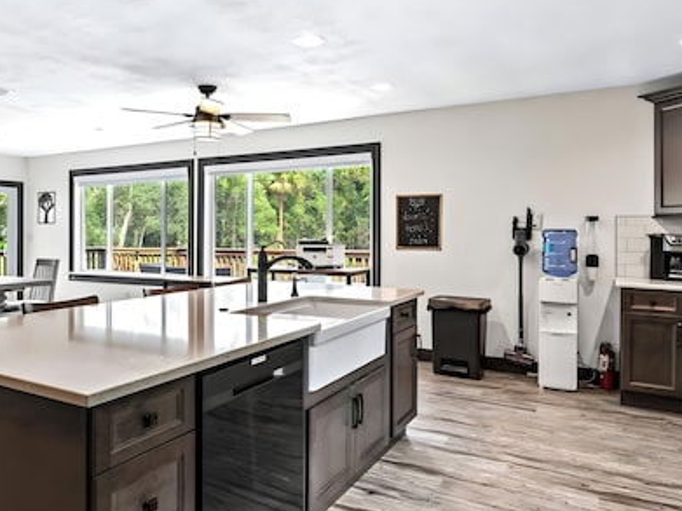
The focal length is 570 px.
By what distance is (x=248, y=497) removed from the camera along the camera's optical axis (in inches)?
76.4

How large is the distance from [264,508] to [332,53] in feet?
9.62

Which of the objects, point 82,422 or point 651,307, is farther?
point 651,307

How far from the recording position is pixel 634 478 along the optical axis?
10.8ft

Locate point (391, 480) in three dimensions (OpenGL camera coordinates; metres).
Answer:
(0.25, -1.19, -3.10)

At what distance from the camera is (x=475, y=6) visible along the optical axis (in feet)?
10.4

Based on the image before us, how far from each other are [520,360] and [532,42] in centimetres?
281

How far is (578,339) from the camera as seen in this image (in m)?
5.25

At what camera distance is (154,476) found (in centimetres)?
153

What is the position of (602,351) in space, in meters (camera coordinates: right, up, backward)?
(2.16, -0.80, -5.10)

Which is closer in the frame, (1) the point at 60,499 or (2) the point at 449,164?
(1) the point at 60,499

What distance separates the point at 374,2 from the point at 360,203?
11.5 ft

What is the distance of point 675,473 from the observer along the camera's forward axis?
3383 millimetres

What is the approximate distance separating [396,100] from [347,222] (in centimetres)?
169

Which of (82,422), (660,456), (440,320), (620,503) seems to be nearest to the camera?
(82,422)

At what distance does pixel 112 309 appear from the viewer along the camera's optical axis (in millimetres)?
2660

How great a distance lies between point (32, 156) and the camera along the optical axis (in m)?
8.49

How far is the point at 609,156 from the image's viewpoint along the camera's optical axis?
16.8 feet

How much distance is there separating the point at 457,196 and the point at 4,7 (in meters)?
4.18

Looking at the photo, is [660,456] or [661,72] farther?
[661,72]

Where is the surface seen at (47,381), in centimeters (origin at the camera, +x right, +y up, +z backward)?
(-75, -32, -138)

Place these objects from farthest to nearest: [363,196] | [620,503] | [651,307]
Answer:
1. [363,196]
2. [651,307]
3. [620,503]

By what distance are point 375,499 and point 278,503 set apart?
906mm
